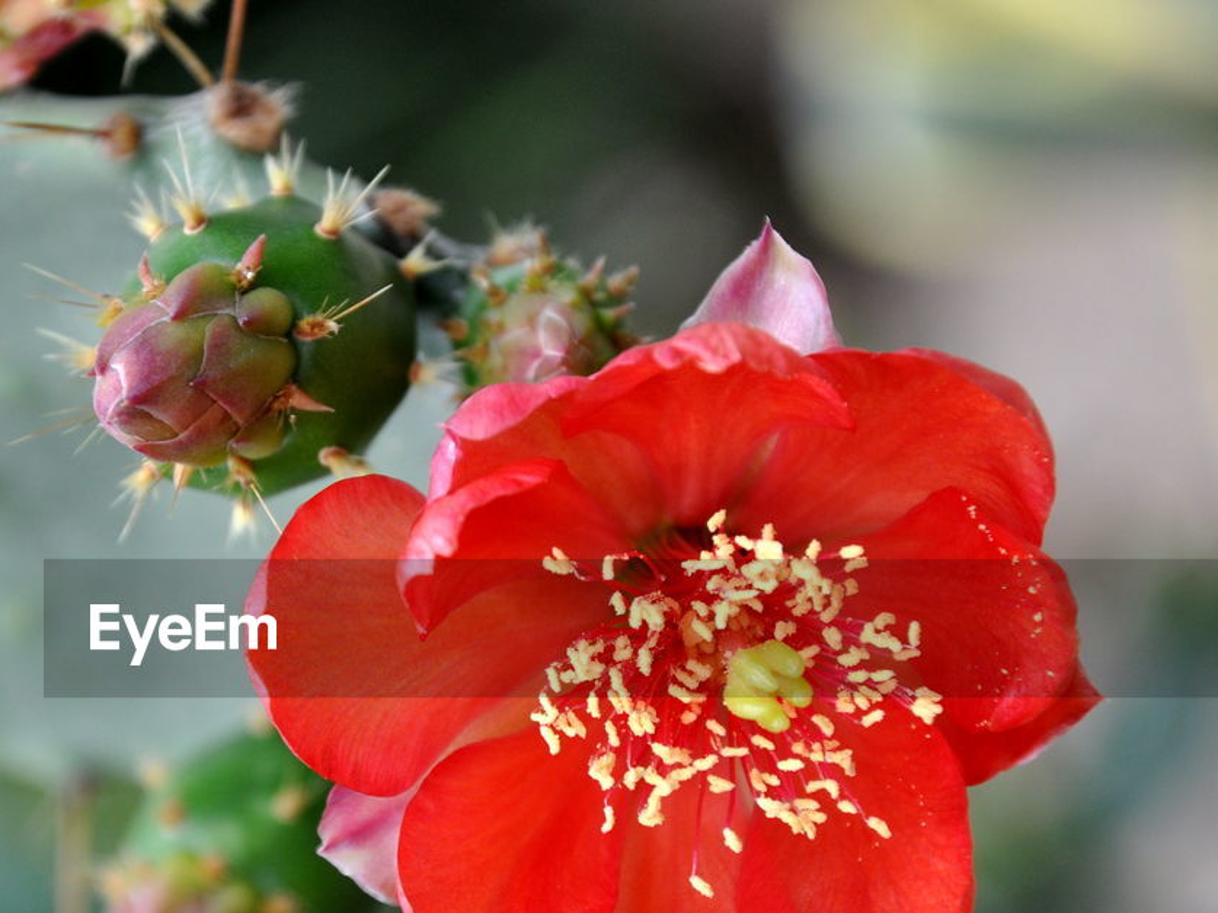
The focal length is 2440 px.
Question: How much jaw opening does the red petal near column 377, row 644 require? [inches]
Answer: 0.8 in

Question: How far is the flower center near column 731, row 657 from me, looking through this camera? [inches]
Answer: 7.2 in

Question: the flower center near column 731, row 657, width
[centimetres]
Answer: 2.8 cm

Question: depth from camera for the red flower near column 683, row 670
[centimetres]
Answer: 18.4 cm

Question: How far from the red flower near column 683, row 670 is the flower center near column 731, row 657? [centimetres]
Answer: 0.4 cm

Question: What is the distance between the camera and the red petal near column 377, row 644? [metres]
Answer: 0.174 m

